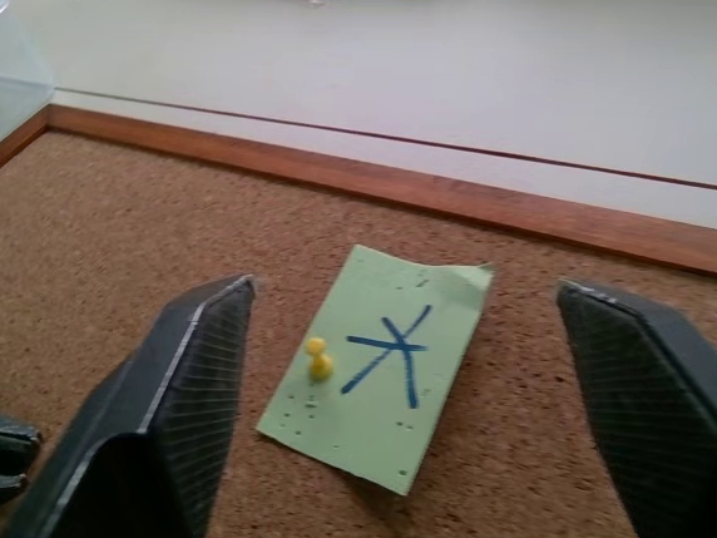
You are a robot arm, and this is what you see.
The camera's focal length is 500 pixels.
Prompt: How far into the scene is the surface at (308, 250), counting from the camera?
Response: Approx. 0.192 m.

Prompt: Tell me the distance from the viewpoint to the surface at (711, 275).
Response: Approx. 0.155 m.

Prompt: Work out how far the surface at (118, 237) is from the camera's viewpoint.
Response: Approx. 0.217 m.

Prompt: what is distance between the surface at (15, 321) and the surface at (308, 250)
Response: Approx. 0.124 m.

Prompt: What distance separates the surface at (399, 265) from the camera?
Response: Approx. 0.179 m.

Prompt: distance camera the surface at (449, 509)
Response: Approx. 0.128 m.

